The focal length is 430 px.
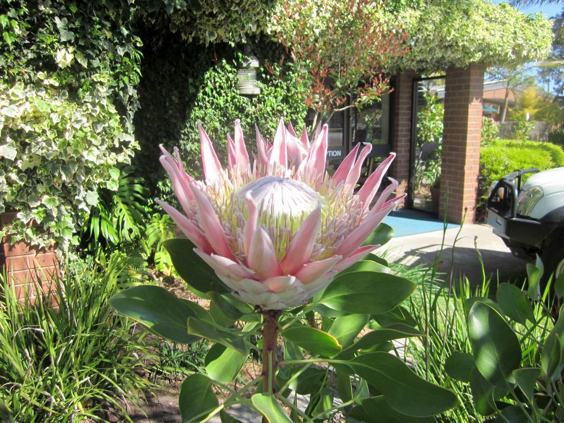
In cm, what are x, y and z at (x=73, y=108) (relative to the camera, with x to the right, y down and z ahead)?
(-166, -82, 340)

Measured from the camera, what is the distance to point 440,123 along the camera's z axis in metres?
9.02

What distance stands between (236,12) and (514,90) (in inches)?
1843

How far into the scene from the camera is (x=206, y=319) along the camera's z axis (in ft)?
2.21

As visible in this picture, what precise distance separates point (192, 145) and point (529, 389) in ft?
16.4

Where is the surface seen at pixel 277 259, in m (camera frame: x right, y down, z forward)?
(-0.01, 0.07, 0.61)

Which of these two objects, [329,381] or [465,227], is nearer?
[329,381]

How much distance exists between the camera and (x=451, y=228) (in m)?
7.68

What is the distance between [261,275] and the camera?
23.0 inches

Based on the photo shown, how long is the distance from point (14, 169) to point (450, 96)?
7.09 meters

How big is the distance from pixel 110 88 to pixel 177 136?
1.53m

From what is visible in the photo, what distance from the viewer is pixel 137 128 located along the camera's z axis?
5.28 metres

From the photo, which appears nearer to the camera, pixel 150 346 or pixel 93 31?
pixel 150 346

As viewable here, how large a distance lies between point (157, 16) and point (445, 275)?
426 cm

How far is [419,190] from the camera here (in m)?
9.21

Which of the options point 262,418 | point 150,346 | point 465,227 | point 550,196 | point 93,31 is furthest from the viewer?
point 465,227

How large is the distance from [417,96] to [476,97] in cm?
149

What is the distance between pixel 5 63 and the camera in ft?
9.95

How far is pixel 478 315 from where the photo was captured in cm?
76

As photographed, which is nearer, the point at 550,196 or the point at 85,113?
the point at 85,113

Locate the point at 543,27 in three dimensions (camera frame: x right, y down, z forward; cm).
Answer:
(461, -324, 755)

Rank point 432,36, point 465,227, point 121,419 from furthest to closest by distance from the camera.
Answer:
1. point 465,227
2. point 432,36
3. point 121,419

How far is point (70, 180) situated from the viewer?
11.4 feet
